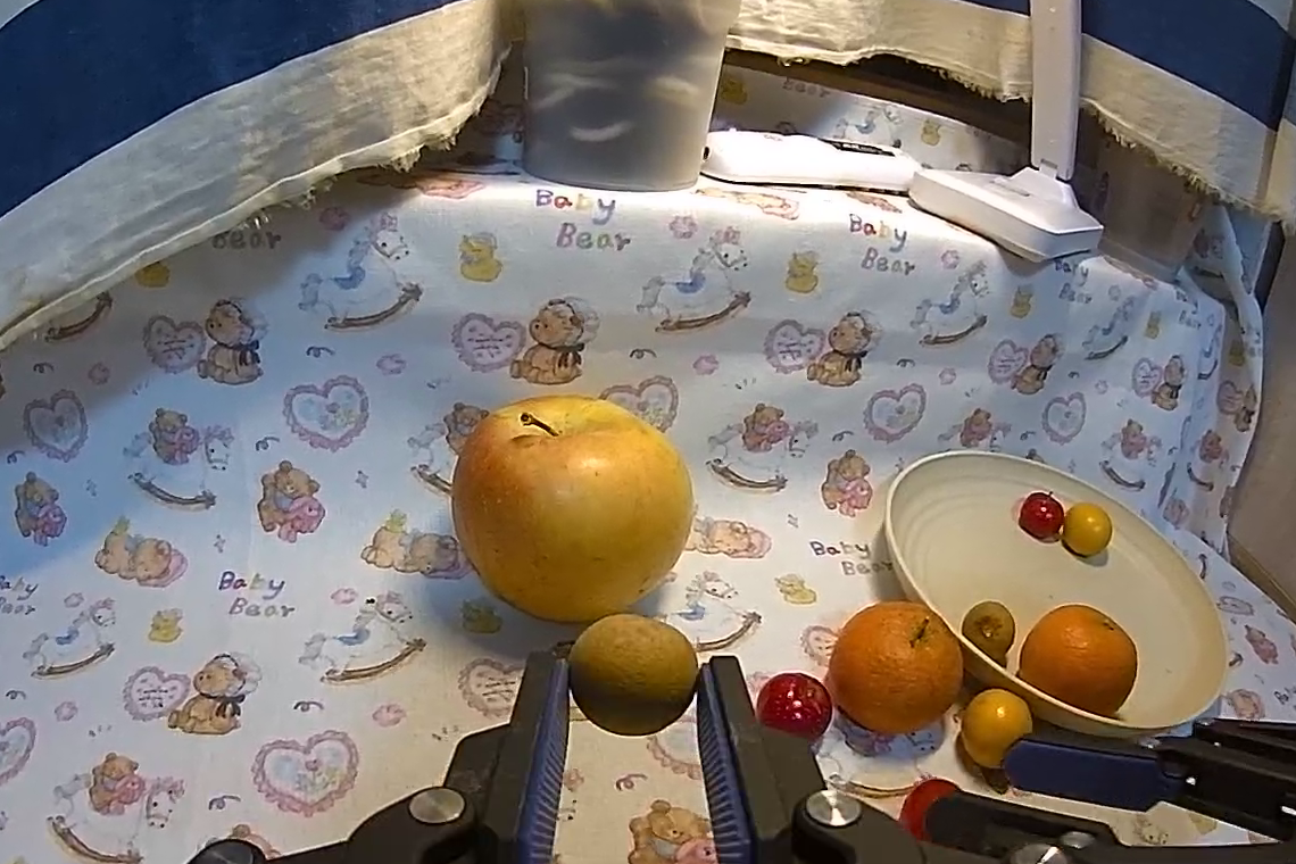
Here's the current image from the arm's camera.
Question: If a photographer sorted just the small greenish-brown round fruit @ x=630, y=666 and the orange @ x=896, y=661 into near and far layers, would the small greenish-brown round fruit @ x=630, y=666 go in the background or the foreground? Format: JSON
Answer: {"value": "the foreground"}

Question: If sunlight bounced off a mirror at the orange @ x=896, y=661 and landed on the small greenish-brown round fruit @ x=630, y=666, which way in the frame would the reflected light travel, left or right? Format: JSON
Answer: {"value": "left"}

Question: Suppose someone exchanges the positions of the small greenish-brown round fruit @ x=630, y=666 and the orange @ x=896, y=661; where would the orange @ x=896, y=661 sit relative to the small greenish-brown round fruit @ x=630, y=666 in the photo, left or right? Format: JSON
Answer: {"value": "left"}

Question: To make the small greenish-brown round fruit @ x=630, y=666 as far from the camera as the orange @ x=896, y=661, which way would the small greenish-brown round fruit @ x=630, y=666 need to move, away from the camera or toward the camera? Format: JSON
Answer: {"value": "away from the camera"}

